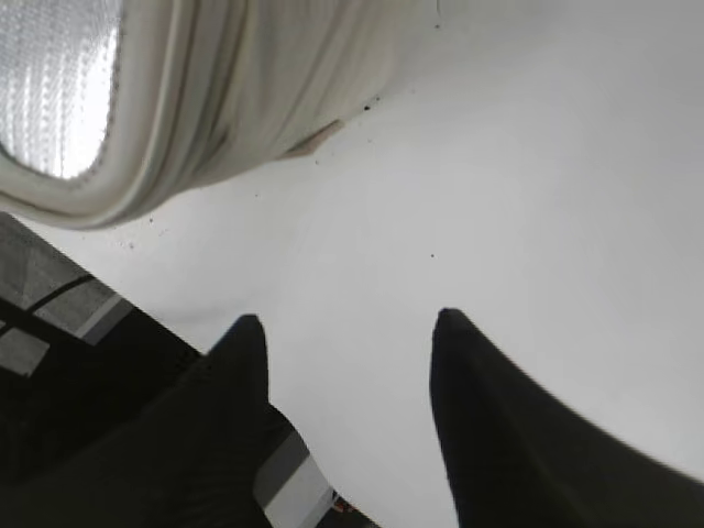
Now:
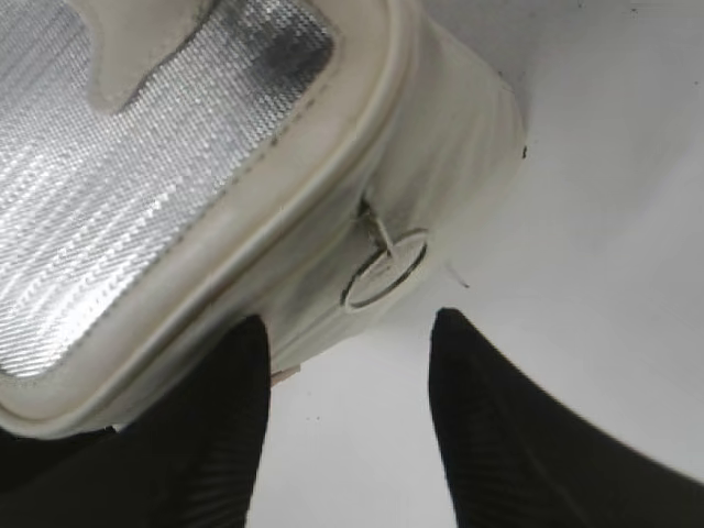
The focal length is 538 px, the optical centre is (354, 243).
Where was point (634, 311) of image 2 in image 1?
[618, 122]
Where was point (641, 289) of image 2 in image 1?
[624, 98]
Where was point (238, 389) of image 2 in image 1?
on the gripper
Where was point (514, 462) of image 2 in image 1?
on the gripper
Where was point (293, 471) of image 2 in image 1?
[330, 319]
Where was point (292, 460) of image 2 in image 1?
[327, 311]
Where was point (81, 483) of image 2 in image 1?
on the gripper
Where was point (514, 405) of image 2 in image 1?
on the gripper
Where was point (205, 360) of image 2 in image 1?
on the gripper
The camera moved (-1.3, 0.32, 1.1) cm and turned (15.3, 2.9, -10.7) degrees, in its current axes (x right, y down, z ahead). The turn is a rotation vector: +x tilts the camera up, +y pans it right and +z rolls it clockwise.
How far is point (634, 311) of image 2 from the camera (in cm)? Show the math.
Match in image 1: (618, 122)
Lens distortion: small
Without the rotation = (618, 122) rotated by (-15.3, -2.9, 10.7) degrees = (586, 315)
Parallax in x = 586 - 634 = -48 px
Pixels from centre = 586 - 354 = 232 px
Depth = (focal length * move right - pixels from centre * move ahead) / parallax = (538 * (-1.3) - 232 * 1.1) / (-48) = (-699.4 - 255.2) / (-48) = -954.6 / (-48) = 19.9 cm
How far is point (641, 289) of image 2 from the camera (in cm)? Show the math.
Match in image 1: (624, 98)
Lens distortion: small
Without the rotation = (624, 98) rotated by (-15.3, -2.9, 10.7) degrees = (593, 293)
Parallax in x = 593 - 641 = -48 px
Pixels from centre = 593 - 354 = 239 px
Depth = (focal length * move right - pixels from centre * move ahead) / parallax = (538 * (-1.3) - 239 * 1.1) / (-48) = (-699.4 - 262.9) / (-48) = -962.3 / (-48) = 20.0 cm
